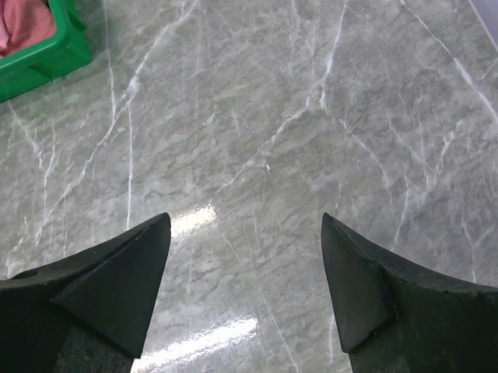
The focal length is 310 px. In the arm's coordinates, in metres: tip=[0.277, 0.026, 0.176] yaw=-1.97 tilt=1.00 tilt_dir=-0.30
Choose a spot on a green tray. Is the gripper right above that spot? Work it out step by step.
Green tray: pixel (56, 56)
Spot straight below the gripper: (276, 222)
Offset right in the picture: about -0.232 m
Offset up in the picture: about 0.176 m
Picture right, in the arm's axes = (cos(yaw), sin(yaw)) = (cos(-1.97), sin(-1.97)) = (-0.389, -0.921)
Picture up, in the arm's axes = (-sin(yaw), cos(yaw)) = (0.921, -0.389)
Move = offset right * picture right + offset up * picture up = -0.232 * (-0.389, -0.921) + 0.176 * (0.921, -0.389) = (0.252, 0.145) m
New position = tip + move = (0.277, 0.026) + (0.252, 0.145) = (0.529, 0.171) m
Distance to move = sqrt(0.252^2 + 0.145^2) = 0.291 m
Lined up (within 0.02 m)? 0.291 >= 0.02, so no
